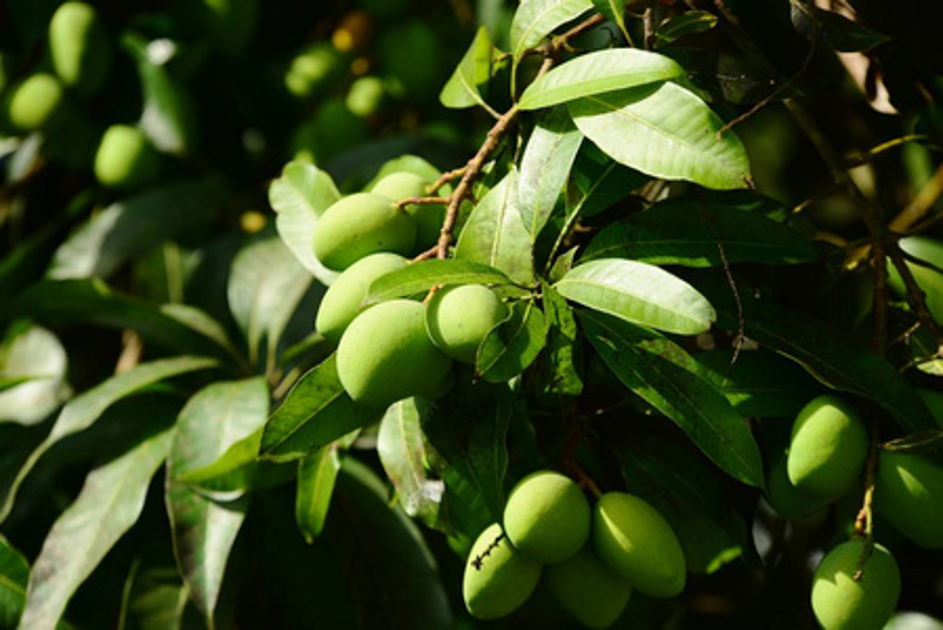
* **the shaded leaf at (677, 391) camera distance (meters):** 0.96
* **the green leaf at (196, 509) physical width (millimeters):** 62
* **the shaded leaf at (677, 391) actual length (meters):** 0.14
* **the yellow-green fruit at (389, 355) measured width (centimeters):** 6
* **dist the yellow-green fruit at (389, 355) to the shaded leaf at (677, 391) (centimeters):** 18
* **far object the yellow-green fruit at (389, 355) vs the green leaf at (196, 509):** green leaf
